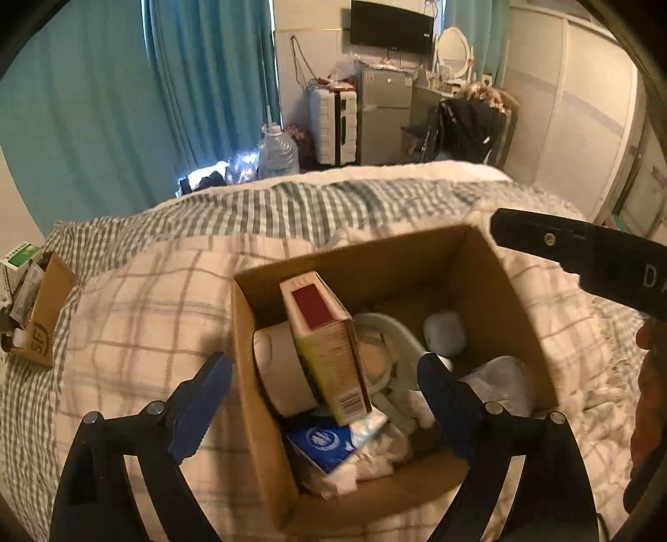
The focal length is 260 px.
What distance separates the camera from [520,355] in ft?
0.53

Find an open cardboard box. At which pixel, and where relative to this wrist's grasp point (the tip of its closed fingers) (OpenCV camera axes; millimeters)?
[250, 334], offset (-63, 10, 71)

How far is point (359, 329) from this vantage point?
0.25 meters

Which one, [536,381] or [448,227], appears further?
[448,227]

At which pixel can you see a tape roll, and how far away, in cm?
(275, 367), 18.7 cm

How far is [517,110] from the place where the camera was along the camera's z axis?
4.271 ft

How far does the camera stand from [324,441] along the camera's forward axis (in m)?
0.18

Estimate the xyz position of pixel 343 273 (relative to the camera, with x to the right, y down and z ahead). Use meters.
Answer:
(0.015, -0.005, 0.229)

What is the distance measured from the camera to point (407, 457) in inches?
7.30

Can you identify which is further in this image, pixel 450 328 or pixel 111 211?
pixel 111 211

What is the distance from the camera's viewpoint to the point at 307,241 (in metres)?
0.35

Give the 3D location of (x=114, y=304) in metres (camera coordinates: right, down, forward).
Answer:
(-0.260, 0.031, 0.232)

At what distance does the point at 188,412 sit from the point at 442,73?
214.9 centimetres

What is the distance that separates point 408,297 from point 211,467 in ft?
0.89

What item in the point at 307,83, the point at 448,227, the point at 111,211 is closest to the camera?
the point at 448,227

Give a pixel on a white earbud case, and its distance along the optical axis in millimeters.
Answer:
[445,334], 241 millimeters

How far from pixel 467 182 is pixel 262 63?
180.7 cm

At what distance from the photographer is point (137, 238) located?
0.35 metres

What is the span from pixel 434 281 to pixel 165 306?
0.31 m

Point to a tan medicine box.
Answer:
(325,346)

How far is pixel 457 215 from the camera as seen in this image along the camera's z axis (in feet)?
1.09

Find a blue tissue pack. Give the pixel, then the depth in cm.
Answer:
(321, 442), 17.6 cm
